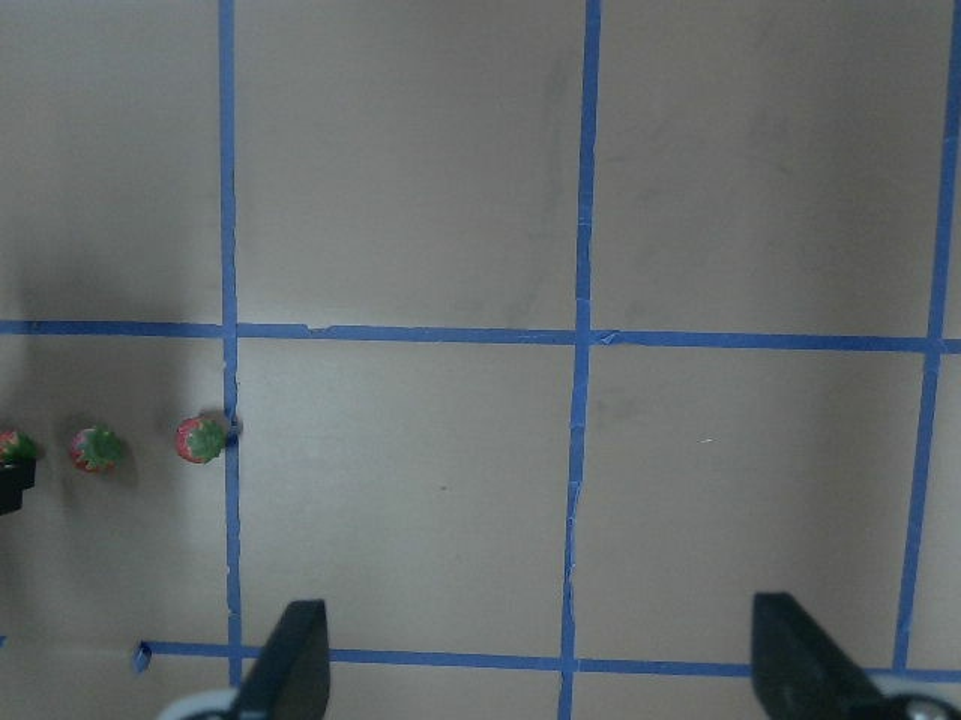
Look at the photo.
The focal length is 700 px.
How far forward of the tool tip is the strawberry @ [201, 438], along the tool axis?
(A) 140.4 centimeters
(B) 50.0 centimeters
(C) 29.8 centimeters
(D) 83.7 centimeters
C
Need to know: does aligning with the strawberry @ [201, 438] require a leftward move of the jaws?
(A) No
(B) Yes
B
